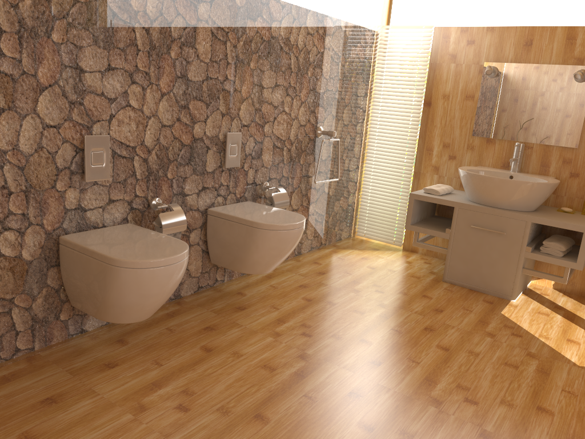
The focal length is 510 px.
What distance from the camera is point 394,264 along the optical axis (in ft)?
12.5

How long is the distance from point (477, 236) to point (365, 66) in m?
1.60

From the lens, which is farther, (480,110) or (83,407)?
(480,110)

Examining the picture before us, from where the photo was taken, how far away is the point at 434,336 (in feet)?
8.80

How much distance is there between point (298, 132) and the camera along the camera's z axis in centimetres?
343

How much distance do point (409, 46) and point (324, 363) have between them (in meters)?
2.70

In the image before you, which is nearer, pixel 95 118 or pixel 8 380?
pixel 8 380

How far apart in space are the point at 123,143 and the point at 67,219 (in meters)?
0.43

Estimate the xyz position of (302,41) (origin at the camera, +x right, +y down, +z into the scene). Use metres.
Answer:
(0.06, -1.14, 3.25)

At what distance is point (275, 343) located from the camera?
2461mm

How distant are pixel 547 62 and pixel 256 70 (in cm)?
198

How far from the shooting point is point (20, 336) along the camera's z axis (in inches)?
83.1

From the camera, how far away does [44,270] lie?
214 cm

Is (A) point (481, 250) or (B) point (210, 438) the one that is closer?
(B) point (210, 438)

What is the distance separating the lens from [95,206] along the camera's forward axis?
2.27 meters

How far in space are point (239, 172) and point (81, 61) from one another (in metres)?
1.15

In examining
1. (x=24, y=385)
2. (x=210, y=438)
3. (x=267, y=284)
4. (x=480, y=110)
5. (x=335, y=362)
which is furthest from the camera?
(x=480, y=110)

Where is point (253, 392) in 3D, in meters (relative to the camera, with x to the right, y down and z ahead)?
(-0.16, 0.70, 2.04)

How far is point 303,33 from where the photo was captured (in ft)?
10.7

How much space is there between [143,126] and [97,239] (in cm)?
59

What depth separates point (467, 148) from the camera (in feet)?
12.4

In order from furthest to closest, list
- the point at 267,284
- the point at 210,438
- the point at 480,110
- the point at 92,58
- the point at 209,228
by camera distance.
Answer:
the point at 480,110
the point at 267,284
the point at 209,228
the point at 92,58
the point at 210,438

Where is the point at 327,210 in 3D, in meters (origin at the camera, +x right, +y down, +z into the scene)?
(0.28, -0.07, 3.97)
